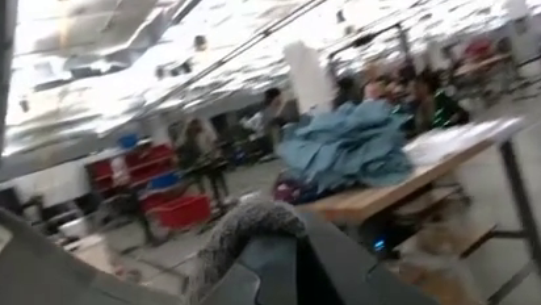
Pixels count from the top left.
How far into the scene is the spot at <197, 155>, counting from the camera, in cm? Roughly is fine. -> About 565 centimeters.
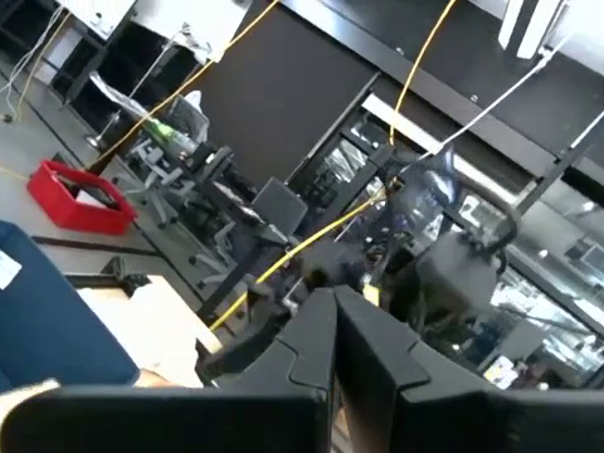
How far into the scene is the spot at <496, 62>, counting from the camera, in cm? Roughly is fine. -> About 325 centimeters.
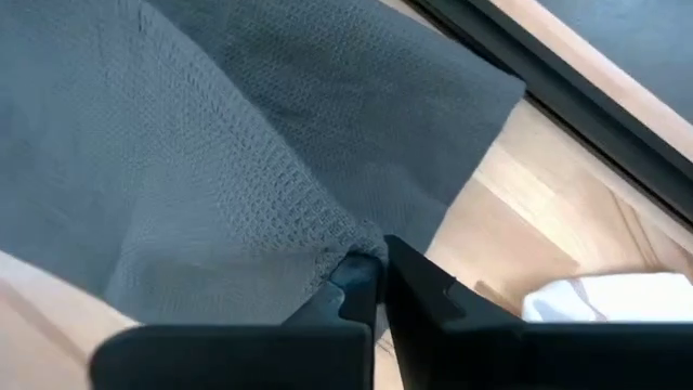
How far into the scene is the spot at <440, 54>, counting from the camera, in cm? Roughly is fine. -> About 18 centimeters.
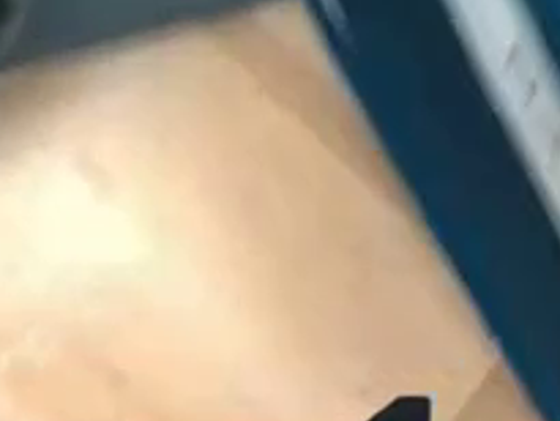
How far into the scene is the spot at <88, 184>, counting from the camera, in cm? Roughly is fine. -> About 20 centimeters.
